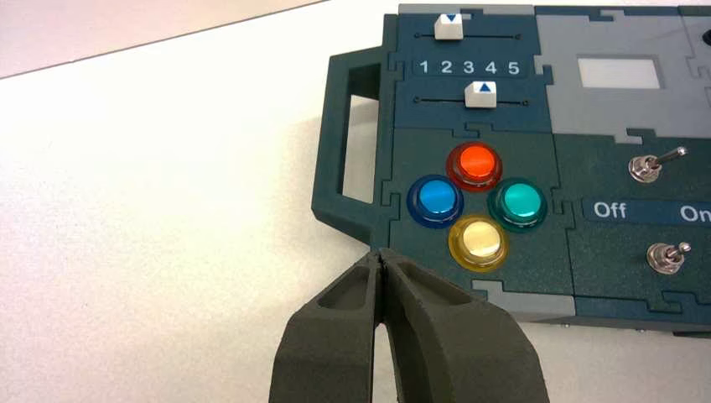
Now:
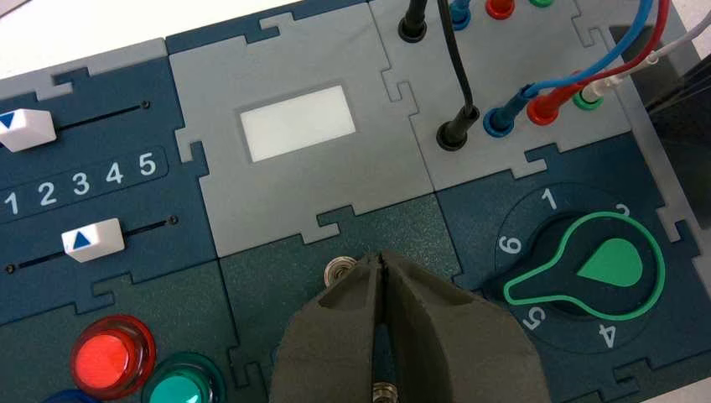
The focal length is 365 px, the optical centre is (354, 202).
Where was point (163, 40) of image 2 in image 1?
[532, 6]
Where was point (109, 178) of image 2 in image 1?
[487, 69]
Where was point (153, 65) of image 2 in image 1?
[525, 17]
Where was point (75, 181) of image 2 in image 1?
[465, 65]
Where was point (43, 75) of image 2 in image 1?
[454, 7]
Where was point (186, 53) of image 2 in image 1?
[548, 16]
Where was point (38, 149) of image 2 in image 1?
[446, 42]
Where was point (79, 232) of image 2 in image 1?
[484, 83]
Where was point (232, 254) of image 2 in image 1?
[563, 134]
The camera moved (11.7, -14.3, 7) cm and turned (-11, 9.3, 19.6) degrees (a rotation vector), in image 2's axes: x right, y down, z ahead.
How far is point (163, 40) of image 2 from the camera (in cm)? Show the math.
In image 1: (532, 6)
Lens distortion: small
Corrected for the turn = (532, 6) rotated by (11, -9.3, -19.6) degrees = (391, -127)
Parallax in x = 391 - 163 = 228 px
Pixels from centre = 391 - 354 = 37 px
Depth = (focal length × move right - pixels from centre × move ahead) / parallax = (365 × 11.7 - 37 × 7) / 228 = (4270.5 - 259) / 228 = 4011.5 / 228 = 17.6 cm
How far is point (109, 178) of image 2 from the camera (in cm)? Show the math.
In image 1: (487, 69)
Lens distortion: small
Corrected for the turn = (487, 69) rotated by (11, -9.3, -19.6) degrees = (367, -40)
Parallax in x = 367 - 109 = 258 px
Pixels from centre = 367 - 354 = 13 px
Depth = (focal length × move right - pixels from centre × move ahead) / parallax = (365 × 11.7 - 13 × 7) / 258 = (4270.5 - 91) / 258 = 4179.5 / 258 = 16.2 cm
